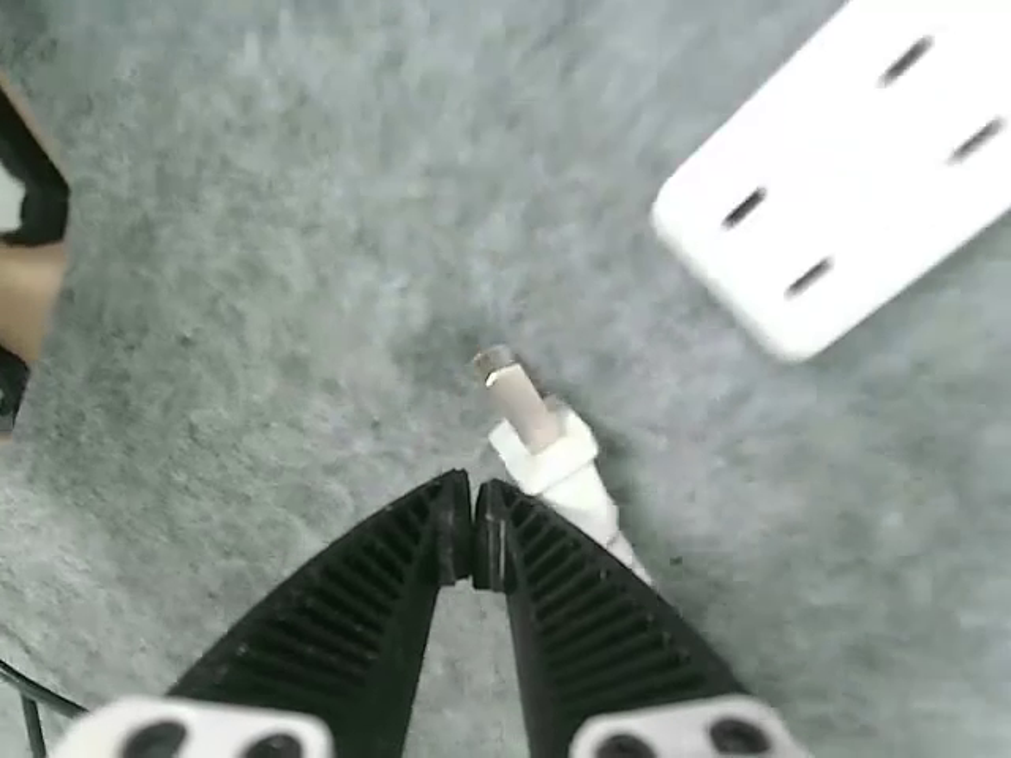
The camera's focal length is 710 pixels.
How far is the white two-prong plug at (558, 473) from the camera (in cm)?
12.0
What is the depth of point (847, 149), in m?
0.09
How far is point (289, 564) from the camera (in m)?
0.17
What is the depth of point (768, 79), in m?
0.10
